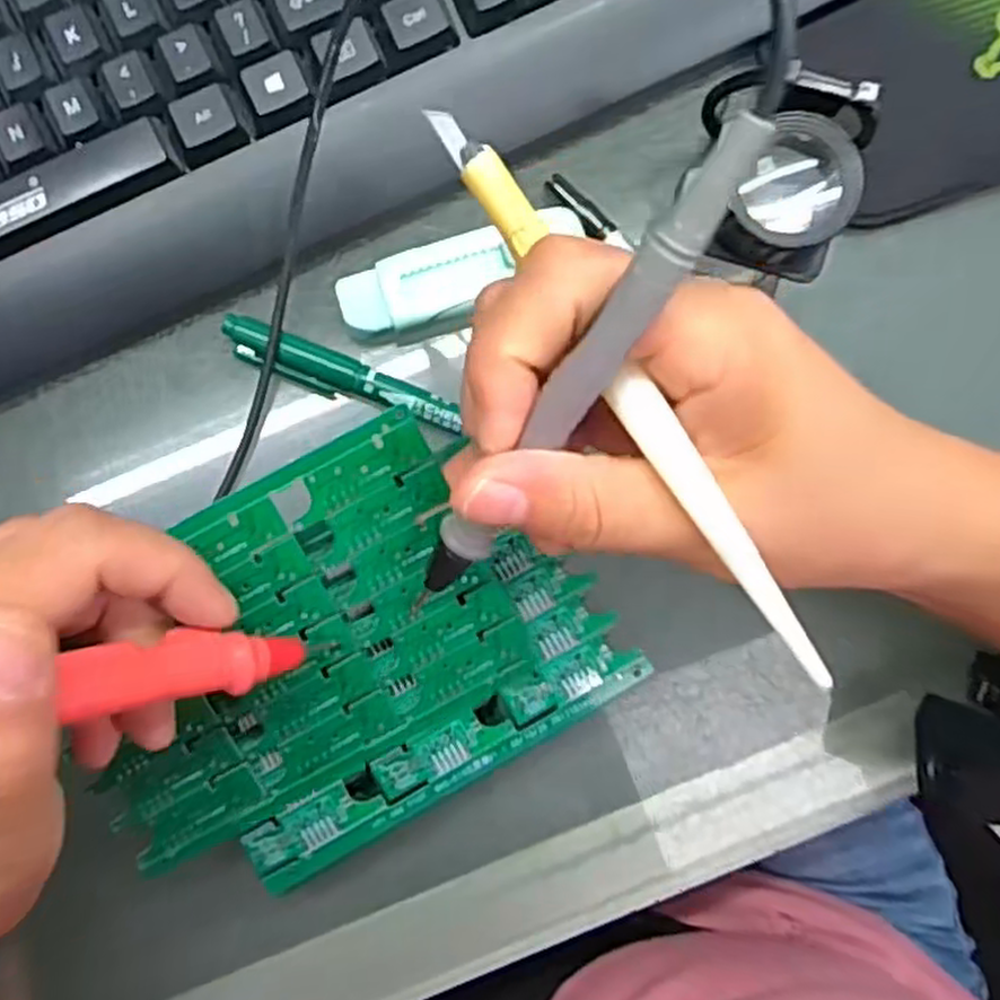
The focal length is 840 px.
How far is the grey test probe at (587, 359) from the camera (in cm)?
18.3
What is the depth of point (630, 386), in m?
0.179
